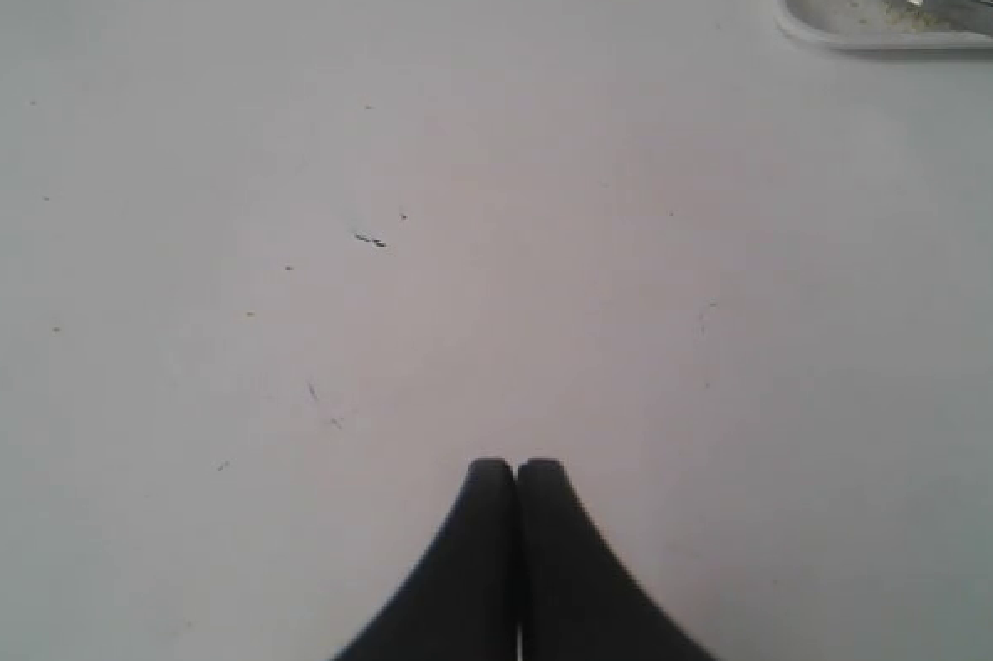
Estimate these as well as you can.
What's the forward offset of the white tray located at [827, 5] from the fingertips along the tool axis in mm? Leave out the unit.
310
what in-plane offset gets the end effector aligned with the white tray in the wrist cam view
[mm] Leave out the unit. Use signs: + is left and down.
-150, -64
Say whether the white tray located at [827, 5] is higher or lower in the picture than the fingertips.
higher
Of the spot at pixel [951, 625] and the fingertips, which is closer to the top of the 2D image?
the fingertips
